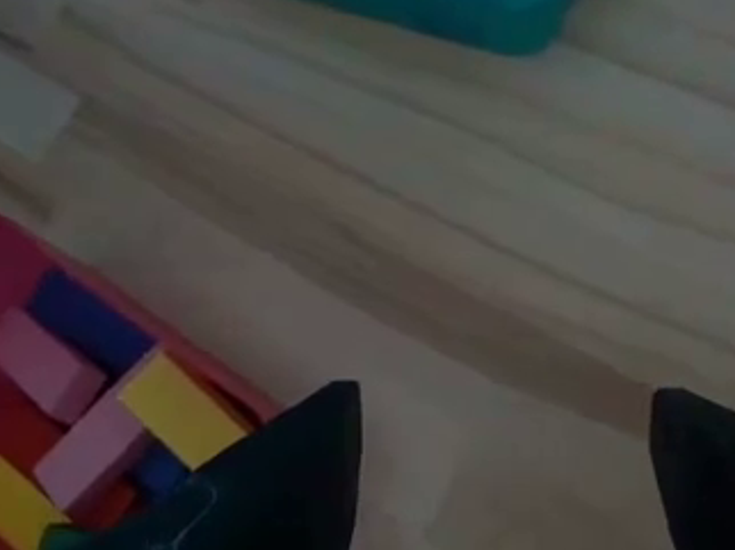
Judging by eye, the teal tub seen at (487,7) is 29.0 centimetres from the camera.
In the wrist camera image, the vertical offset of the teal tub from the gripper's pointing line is 5.5 centimetres up.
